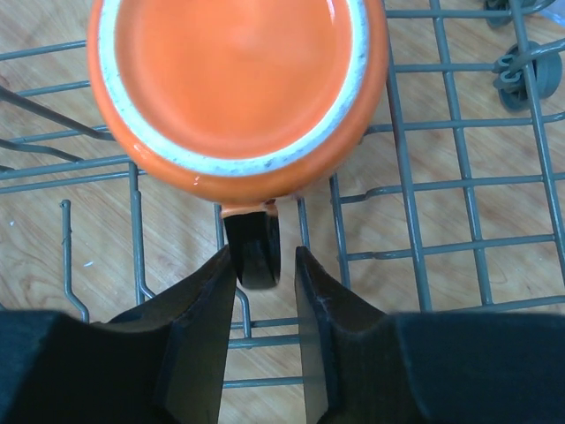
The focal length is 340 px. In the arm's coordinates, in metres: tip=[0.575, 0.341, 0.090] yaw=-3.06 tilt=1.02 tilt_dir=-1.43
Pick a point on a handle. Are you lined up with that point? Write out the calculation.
Handle: pixel (252, 252)
Going straight down, the gripper lands at: (264, 254)
Offset right in the picture: about 0.002 m
Offset up in the picture: about 0.001 m
Picture right, in the arm's axes = (cos(yaw), sin(yaw)) = (cos(-3.06), sin(-3.06)) = (-0.997, -0.082)
Picture up, in the arm's axes = (-sin(yaw), cos(yaw)) = (0.082, -0.997)
Move = offset right * picture right + offset up * picture up = 0.002 * (-0.997, -0.082) + 0.001 * (0.082, -0.997) = (-0.002, -0.001) m
New position = tip + move = (0.575, 0.341) + (-0.002, -0.001) = (0.573, 0.340) m
Distance to move = sqrt((-0.002)^2 + (-0.001)^2) = 0.002 m
Lined up (within 0.02 m)? 0.002 < 0.02, so yes
